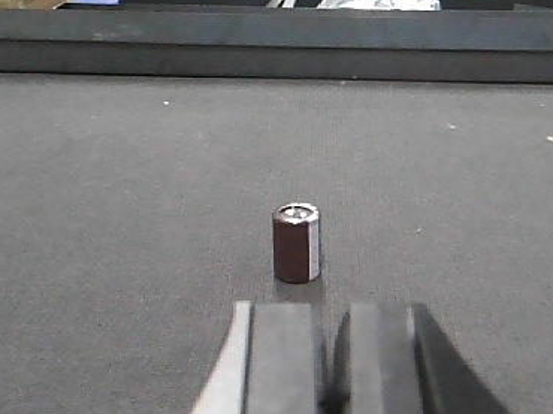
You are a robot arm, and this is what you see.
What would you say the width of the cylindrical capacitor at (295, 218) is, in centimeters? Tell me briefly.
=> A gripper closing on the cylindrical capacitor at (295, 218) needs an opening of about 2.7 centimeters.
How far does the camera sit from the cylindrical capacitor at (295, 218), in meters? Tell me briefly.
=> The camera is separated from the cylindrical capacitor at (295, 218) by 0.444 meters.
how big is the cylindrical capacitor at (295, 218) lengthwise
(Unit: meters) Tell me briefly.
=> The span of the cylindrical capacitor at (295, 218) along its longest direction is 0.048 meters.
